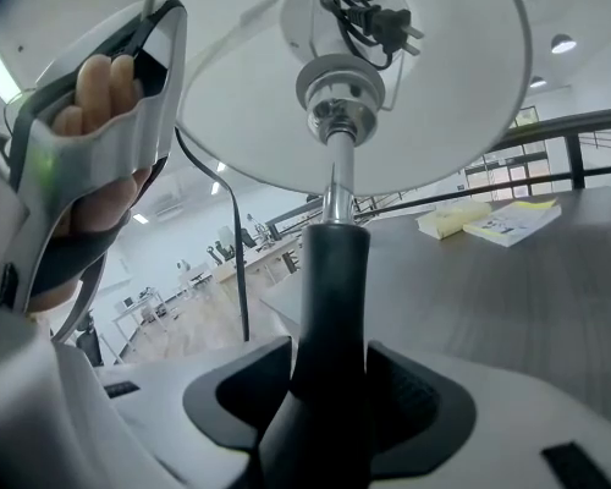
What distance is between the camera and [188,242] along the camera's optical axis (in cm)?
499.7

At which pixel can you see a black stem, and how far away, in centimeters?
(328,297), 8.1 centimeters

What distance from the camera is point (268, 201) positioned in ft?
15.543

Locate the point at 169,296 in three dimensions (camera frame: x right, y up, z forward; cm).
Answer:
(-374.8, -138.9, 448.6)

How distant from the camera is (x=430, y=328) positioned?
0.242 metres

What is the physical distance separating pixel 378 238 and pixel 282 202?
13.725 ft

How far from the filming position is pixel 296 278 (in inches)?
29.15

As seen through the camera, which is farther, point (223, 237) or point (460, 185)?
point (460, 185)

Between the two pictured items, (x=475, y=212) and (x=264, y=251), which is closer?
(x=475, y=212)

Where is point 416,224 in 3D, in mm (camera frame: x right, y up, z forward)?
(464, 87, 687)

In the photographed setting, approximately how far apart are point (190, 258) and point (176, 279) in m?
0.690

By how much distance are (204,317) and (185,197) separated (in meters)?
3.629

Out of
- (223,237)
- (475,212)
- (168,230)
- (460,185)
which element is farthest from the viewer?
(168,230)

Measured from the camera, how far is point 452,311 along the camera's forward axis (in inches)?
9.55

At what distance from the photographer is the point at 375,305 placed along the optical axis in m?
0.371

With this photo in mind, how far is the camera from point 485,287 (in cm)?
23.6

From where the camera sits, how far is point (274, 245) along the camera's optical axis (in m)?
1.924

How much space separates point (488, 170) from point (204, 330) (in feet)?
22.765
